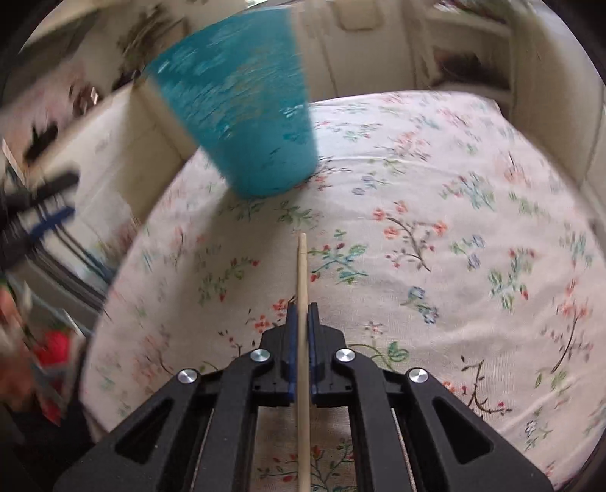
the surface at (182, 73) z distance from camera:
10.4 cm
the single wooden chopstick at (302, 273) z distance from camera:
13.8 cm
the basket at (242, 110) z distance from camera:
13.9 cm
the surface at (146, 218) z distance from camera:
116.5 cm
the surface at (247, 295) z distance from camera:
15.4 cm
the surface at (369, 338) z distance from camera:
11.5 cm
